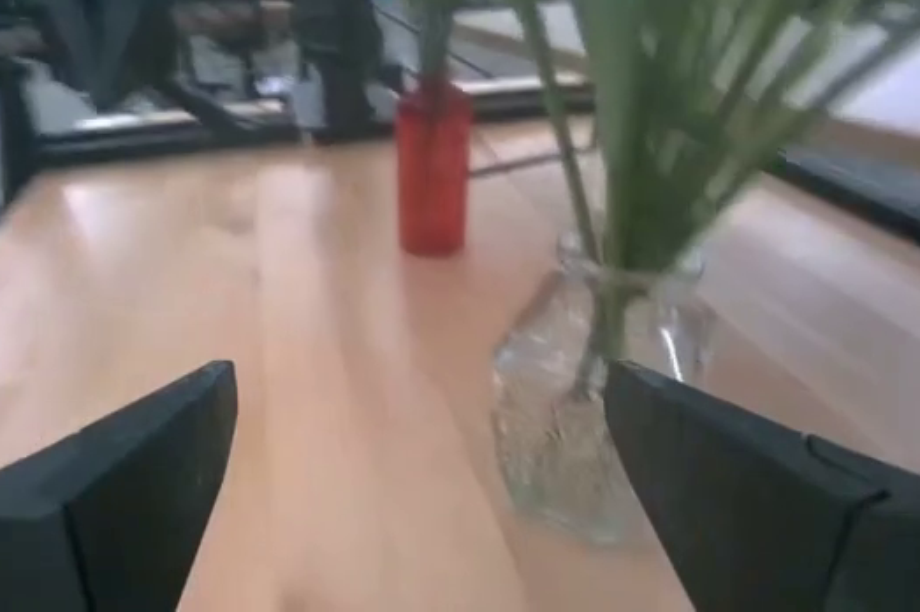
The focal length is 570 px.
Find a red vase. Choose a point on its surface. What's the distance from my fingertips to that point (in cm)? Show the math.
Where the fingertips would meet: at (431, 391), depth: about 10.9 cm
Red vase: at (435, 108), depth: about 38.2 cm
Ahead = object depth - fingertip depth = 38.2 - 10.9 = 27.3 cm
Right of the fingertips: about 2.9 cm
Down from the fingertips: about -14.3 cm
Straight-line distance = sqrt(ahead^2 + right^2 + down^2) = sqrt(27.3^2 + 2.9^2 + (-14.3)^2) = 31.0 cm
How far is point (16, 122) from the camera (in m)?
0.582
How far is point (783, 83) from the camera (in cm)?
14.7
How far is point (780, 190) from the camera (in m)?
0.505
